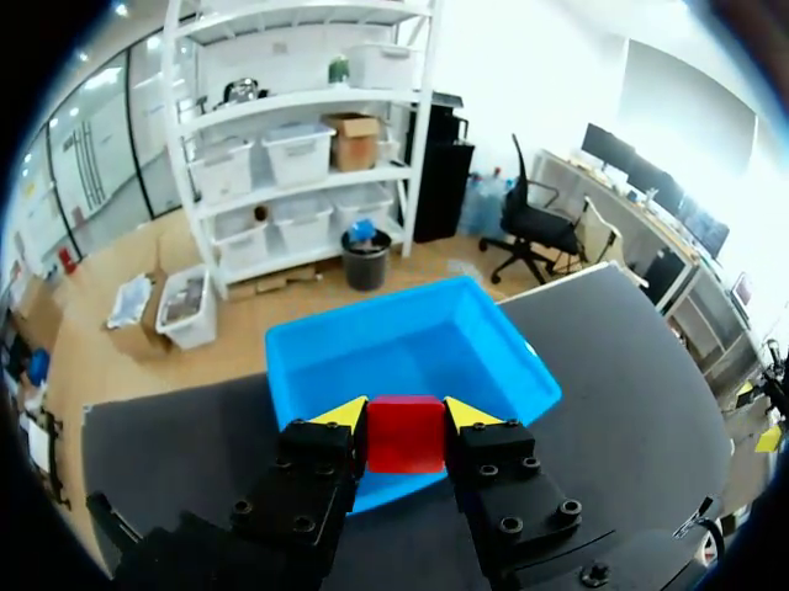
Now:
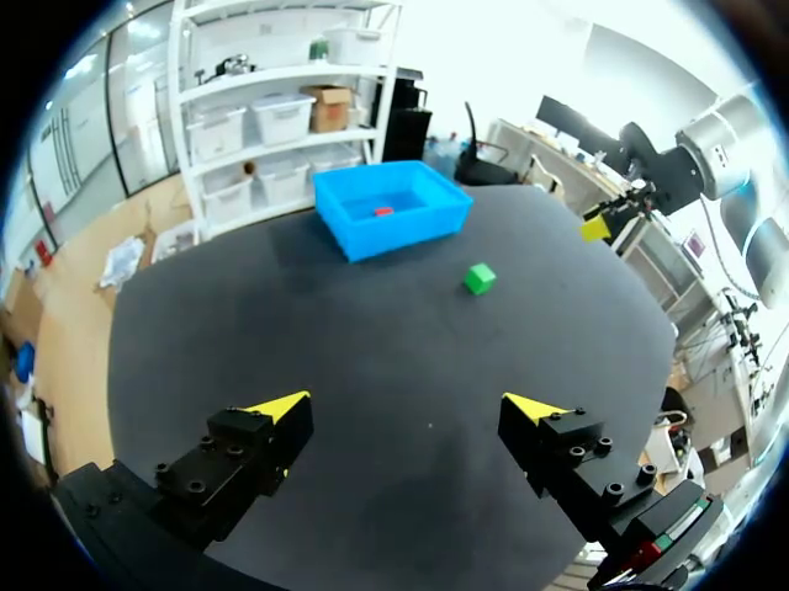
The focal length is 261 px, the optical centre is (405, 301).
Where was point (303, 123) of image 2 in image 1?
[322, 160]
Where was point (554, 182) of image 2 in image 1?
[612, 234]
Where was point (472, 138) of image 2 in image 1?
[521, 178]
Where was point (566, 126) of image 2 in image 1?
[613, 158]
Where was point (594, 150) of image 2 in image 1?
[646, 187]
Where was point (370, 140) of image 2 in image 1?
[404, 180]
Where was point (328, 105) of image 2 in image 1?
[351, 138]
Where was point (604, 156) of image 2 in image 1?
[656, 194]
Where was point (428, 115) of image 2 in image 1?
[470, 149]
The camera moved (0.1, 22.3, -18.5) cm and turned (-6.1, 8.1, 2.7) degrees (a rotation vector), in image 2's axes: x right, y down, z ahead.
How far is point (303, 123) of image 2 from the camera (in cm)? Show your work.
Same point in image 1: (322, 160)
Lens distortion: too large to triangulate
Depth by eye ≈ 100.2 cm
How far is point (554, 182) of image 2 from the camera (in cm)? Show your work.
Same point in image 1: (612, 234)
Lens distortion: too large to triangulate
Depth by eye ≈ 128.2 cm
